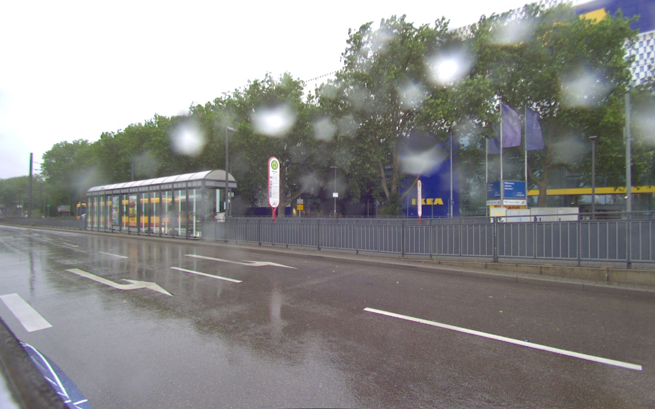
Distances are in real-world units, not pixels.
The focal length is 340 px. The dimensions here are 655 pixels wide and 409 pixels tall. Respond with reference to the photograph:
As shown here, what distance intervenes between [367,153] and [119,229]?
2017 centimetres

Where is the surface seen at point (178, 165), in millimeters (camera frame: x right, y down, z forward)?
(-23219, -5899, 55066)

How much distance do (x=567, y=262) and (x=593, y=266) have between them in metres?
0.39

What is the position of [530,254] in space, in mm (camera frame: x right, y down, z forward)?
(4149, 990, 6775)

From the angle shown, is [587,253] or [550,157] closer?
[587,253]

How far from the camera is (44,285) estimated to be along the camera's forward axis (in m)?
6.99

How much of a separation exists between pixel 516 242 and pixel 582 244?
108cm

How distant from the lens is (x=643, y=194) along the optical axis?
42.5 metres

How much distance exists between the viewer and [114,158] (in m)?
60.8

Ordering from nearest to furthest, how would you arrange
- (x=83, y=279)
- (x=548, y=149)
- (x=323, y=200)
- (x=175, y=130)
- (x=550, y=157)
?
(x=83, y=279) < (x=550, y=157) < (x=548, y=149) < (x=175, y=130) < (x=323, y=200)

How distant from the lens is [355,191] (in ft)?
163

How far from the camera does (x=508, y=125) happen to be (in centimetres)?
2902

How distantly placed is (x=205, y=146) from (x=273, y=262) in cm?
3095

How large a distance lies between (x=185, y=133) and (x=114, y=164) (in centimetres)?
2441

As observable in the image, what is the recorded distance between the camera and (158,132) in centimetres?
5439

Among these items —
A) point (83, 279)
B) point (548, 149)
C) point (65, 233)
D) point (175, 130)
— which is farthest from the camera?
point (175, 130)

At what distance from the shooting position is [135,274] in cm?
1920

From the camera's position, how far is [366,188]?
5713 centimetres

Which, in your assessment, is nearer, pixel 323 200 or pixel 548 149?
pixel 548 149

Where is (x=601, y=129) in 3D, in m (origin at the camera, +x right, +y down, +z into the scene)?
(24.30, -6.28, 29.62)

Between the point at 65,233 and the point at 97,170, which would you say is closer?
the point at 65,233

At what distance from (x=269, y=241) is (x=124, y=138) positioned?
6377cm

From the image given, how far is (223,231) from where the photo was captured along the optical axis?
13.6 metres
